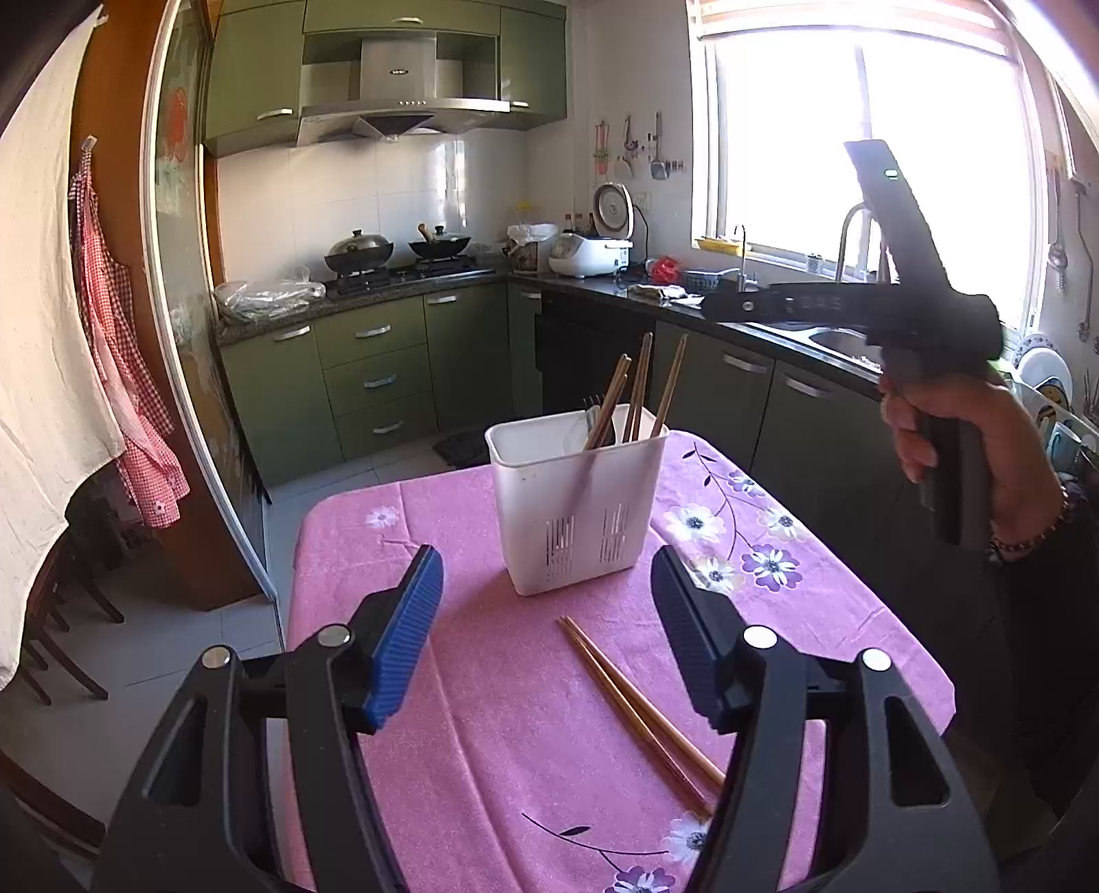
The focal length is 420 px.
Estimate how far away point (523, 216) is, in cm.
217.5
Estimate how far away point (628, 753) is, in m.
0.25
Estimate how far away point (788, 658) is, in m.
0.07
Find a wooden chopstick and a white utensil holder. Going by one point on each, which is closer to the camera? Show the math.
Wooden chopstick: pixel (639, 702), depth ≈ 28.4 cm
White utensil holder: pixel (574, 513), depth ≈ 34.3 cm
Compare the depths: 28.4 < 34.3
Closer to the camera: wooden chopstick
